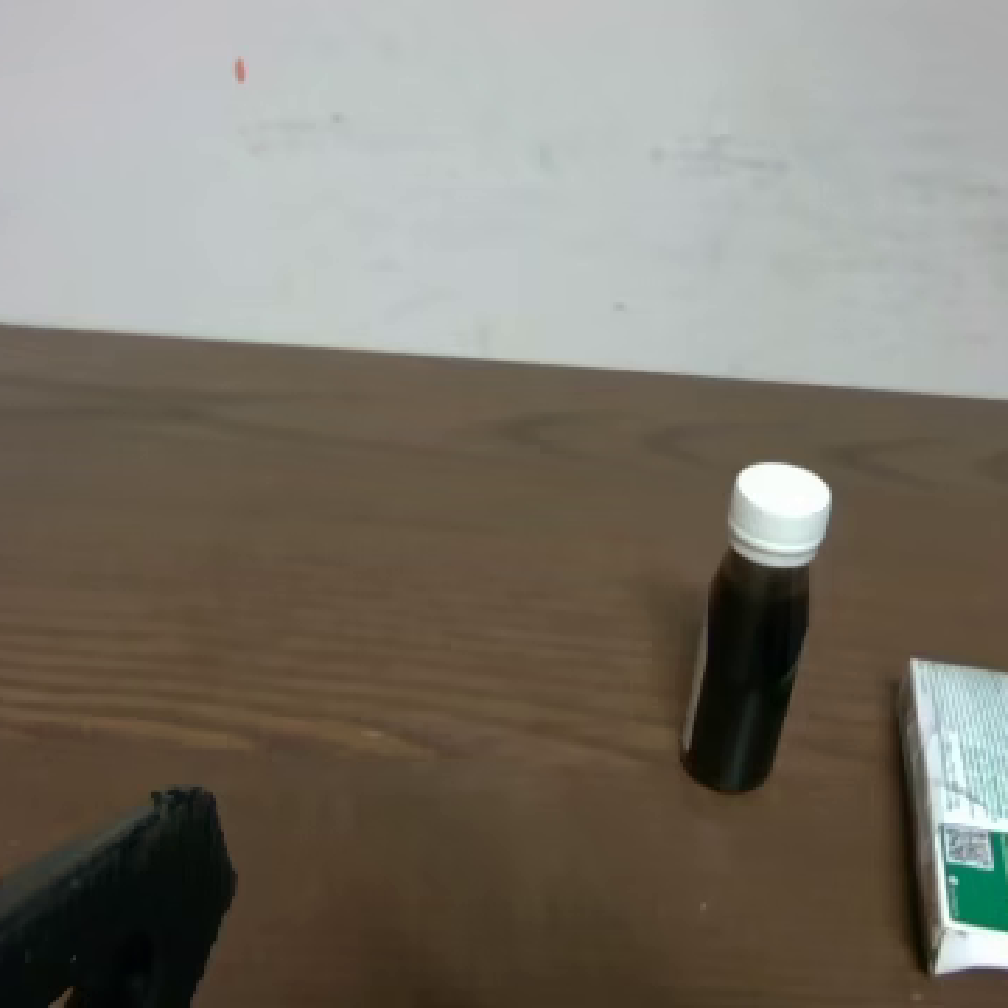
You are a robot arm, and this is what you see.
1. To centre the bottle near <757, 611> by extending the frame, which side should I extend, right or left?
right
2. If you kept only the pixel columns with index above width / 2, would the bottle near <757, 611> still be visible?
yes
